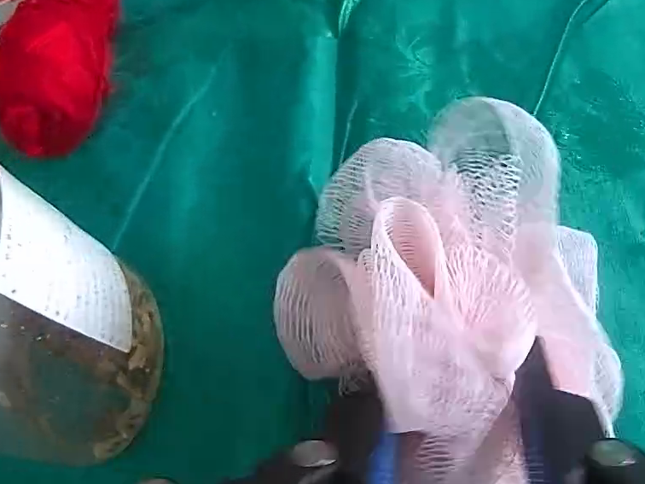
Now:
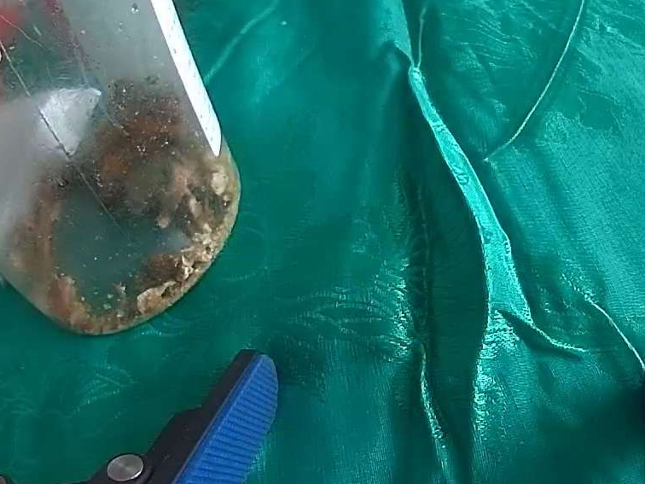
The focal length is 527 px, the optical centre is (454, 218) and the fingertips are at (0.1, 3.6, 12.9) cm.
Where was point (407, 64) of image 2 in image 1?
[315, 208]
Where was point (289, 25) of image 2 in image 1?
[219, 117]
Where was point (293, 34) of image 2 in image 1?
[221, 134]
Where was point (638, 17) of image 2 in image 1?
[609, 114]
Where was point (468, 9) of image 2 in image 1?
[402, 110]
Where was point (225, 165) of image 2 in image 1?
[144, 329]
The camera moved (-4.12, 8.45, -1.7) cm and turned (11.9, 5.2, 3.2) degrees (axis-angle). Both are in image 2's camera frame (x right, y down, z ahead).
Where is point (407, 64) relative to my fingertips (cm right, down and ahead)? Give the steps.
Same point in image 1: (315, 208)
Lens distortion: small
With the camera's turn undone = (315, 208) rotated by (-11.9, -5.2, -3.2) degrees = (262, 330)
Parallax in y = 330 - 64 = 266 px
Pixels from centre = 330 - 218 = 112 px
Depth = (focal length * move down - pixels from centre * move ahead) / parallax = (527 * 8.45 - 112 * (-1.7)) / 266 = (4453.15 - (-190.4)) / 266 = 4643.55 / 266 = 17.5 cm
Right of the camera: about -1.6 cm
Down from the camera: about -5.3 cm
Offset = (right, down, depth) - fingertips = (-1.6, -5.3, 17.5) - (0.1, 3.6, 12.9) = (-1.7, -8.9, 4.6) cm
If I closed now, would that point be between the fingertips? no
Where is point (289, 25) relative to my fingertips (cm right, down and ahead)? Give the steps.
Same point in image 1: (219, 117)
Lens distortion: significant, but it mostly cancels in the depth
With the camera's turn undone = (219, 117) rotated by (-11.9, -5.2, -3.2) degrees = (161, 241)
Parallax in y = 241 - 25 = 216 px
Pixels from centre = 241 - 218 = 23 px
Depth = (focal length * move down - pixels from centre * move ahead) / parallax = (527 * 8.45 - 23 * (-1.7)) / 216 = (4453.15 - (-39.1)) / 216 = 4492.25 / 216 = 20.8 cm
Right of the camera: about -7.1 cm
Down from the camera: about -8.3 cm
Offset = (right, down, depth) - fingertips = (-7.1, -8.3, 20.8) - (0.1, 3.6, 12.9) = (-7.2, -11.9, 7.9) cm
If I closed now, would that point be between the fingertips? no
